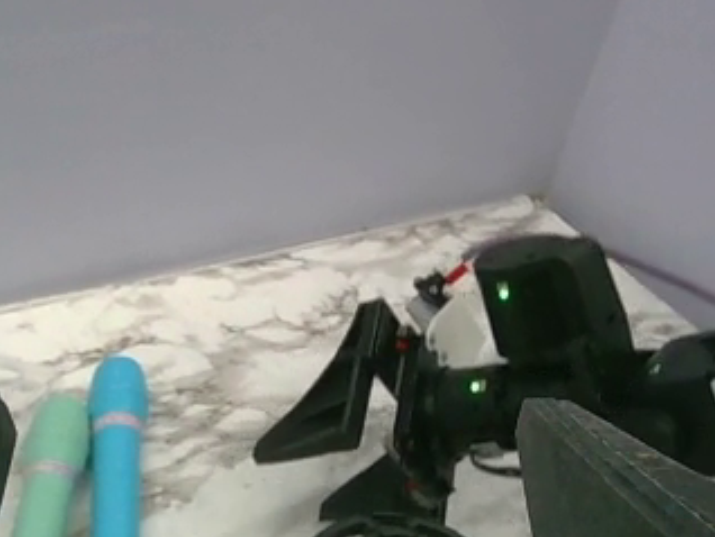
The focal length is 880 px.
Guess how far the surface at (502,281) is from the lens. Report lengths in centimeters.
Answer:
49.6 cm
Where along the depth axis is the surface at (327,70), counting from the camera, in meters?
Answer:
0.807 m
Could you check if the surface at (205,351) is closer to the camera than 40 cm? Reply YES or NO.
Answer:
NO
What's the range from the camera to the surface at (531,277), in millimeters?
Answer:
488 mm
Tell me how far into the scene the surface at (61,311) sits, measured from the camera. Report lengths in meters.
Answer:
0.760 m
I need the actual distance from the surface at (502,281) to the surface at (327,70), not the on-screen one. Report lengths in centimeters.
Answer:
37.8 cm
